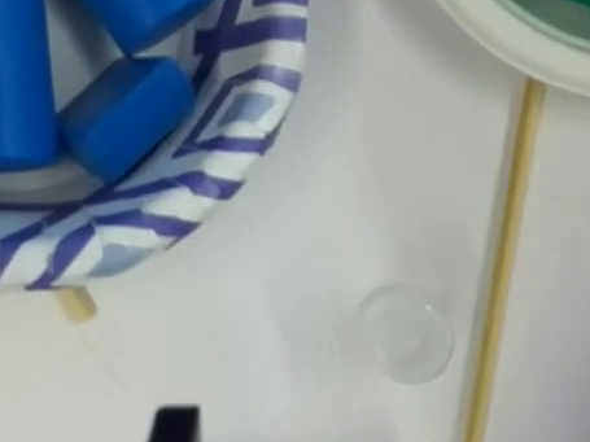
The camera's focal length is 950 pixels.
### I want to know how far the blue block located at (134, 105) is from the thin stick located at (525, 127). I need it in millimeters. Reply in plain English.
Roughly 115 mm.

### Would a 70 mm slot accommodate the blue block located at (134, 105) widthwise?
Yep.

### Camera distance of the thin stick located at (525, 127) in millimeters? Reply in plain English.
275 mm.

